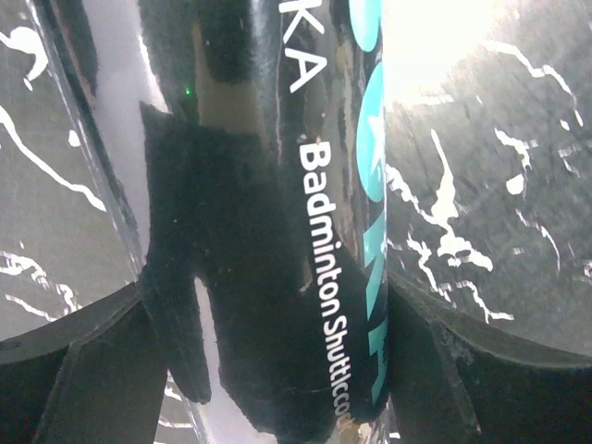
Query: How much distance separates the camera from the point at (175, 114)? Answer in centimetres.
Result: 6.0 cm.
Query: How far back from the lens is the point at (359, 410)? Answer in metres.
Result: 0.101 m.
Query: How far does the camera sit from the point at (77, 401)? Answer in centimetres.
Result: 7.3 cm.
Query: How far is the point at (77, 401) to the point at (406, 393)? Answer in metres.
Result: 0.080 m.
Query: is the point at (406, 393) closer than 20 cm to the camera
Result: Yes.
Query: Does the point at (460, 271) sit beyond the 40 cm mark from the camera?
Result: No.
